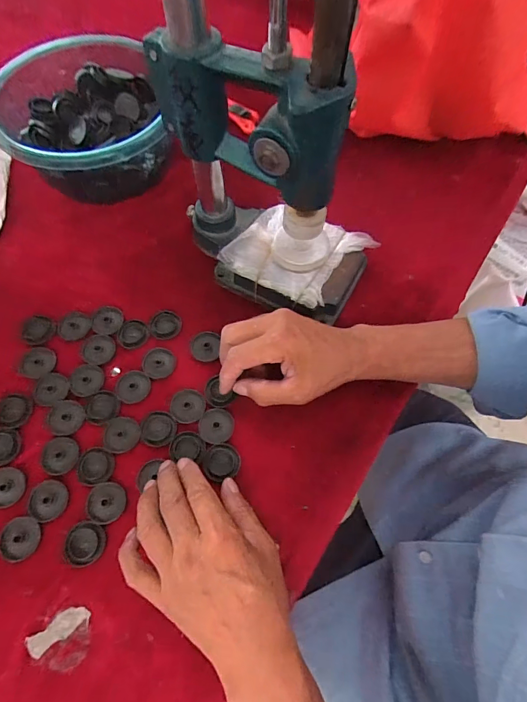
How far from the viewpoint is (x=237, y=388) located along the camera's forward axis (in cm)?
34.0

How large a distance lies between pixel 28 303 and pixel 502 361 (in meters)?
0.483

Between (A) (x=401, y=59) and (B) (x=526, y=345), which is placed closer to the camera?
(B) (x=526, y=345)

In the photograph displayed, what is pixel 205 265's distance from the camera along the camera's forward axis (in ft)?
1.422

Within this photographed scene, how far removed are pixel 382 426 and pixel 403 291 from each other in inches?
6.37

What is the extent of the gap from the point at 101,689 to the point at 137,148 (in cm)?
47.9

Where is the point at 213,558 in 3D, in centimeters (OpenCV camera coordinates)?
(-3.3, 13.9, 24.9)

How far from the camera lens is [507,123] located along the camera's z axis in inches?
19.54

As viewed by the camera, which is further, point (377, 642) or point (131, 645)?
point (377, 642)

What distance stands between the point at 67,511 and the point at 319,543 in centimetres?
21.9

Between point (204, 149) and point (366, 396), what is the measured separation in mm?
268

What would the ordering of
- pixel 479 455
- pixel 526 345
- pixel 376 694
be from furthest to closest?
1. pixel 479 455
2. pixel 376 694
3. pixel 526 345

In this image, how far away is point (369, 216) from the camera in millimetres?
473

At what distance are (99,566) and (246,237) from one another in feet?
1.087

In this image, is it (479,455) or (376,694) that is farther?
(479,455)

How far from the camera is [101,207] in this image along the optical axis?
0.456 metres

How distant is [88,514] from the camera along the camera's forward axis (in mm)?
319

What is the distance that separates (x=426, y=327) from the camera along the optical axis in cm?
36.0

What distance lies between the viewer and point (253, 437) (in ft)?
1.137

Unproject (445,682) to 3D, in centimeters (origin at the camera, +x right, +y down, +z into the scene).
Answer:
(15.9, 29.1, 32.5)

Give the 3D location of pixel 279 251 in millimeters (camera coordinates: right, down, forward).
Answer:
(16, -102, 379)

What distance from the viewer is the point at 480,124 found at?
1.610ft

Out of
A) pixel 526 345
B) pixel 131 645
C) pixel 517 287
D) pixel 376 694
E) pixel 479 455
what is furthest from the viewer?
pixel 517 287
